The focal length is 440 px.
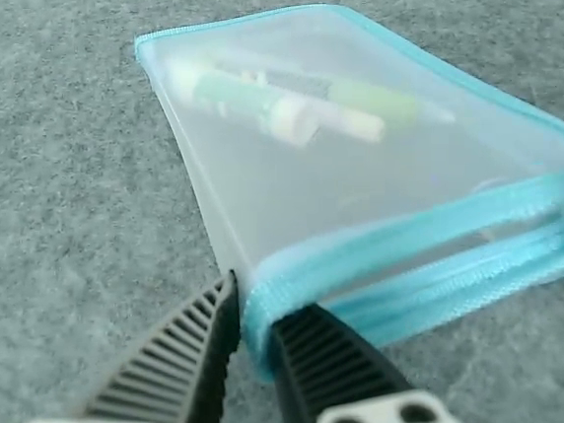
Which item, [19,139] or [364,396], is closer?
[364,396]

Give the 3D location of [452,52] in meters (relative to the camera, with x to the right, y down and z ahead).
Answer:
(0.095, -0.089, 0.250)

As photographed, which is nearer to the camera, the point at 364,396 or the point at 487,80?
the point at 364,396

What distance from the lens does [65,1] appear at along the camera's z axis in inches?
11.21

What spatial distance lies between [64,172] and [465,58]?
0.22 metres

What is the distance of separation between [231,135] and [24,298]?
0.11 metres

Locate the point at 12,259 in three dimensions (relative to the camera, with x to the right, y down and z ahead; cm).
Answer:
(-11.7, 2.1, 19.5)

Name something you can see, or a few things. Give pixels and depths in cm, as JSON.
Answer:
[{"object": "pens", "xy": [292, 113], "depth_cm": 22.2}, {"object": "pouch", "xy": [371, 182], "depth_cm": 19.1}]

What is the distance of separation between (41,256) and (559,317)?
0.696ft

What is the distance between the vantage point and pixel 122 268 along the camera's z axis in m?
0.19

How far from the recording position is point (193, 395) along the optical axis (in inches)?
3.27

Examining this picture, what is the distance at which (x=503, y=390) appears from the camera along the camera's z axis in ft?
0.52

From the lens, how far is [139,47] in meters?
0.27

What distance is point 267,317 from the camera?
0.10 m

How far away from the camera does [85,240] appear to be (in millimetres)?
197

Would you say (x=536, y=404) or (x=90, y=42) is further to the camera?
(x=90, y=42)

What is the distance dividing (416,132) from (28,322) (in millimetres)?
186

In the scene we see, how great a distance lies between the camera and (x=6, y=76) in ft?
0.81
